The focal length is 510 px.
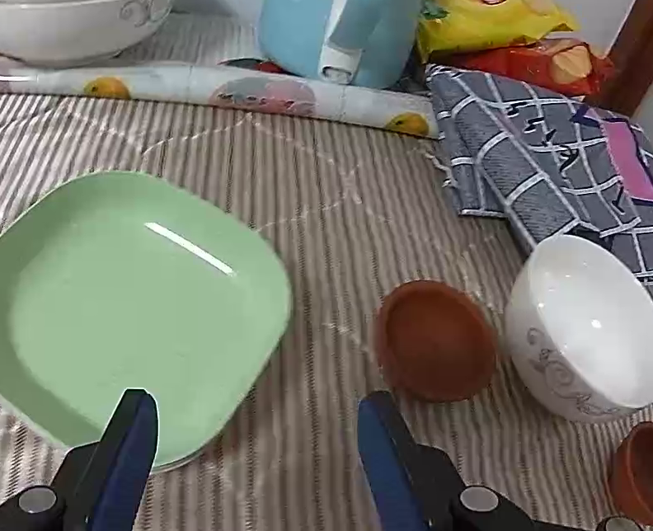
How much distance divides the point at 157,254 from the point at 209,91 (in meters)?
0.168

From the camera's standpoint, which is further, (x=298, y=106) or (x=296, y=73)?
(x=296, y=73)

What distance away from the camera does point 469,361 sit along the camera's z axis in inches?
10.74

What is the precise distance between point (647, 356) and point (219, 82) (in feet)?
1.198

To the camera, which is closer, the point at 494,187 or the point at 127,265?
the point at 127,265

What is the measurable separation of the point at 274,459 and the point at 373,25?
0.986 ft

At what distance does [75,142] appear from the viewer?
0.324 m

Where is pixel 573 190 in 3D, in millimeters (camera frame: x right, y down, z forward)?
(211, -63, 391)

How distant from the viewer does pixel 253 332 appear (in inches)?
9.62

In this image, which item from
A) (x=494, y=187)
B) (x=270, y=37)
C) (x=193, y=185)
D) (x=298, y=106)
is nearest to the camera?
(x=193, y=185)

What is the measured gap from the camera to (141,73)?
354mm

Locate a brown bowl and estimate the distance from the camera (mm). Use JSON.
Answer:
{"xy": [435, 328], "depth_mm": 288}

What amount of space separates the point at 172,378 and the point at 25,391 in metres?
0.071

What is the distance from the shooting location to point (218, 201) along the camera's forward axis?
0.323 meters

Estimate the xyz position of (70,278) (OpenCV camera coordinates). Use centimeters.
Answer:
(-13.1, 0.6, 23.8)

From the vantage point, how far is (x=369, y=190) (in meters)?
0.371

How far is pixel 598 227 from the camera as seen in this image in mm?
379

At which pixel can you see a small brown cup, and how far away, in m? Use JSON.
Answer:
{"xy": [650, 472], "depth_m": 0.268}

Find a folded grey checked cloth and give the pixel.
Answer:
(555,171)

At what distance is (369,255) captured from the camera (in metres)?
0.329

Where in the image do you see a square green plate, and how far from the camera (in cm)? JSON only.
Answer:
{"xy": [118, 303], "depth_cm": 24.2}

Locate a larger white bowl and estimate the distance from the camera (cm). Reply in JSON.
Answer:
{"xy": [68, 26], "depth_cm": 30.8}
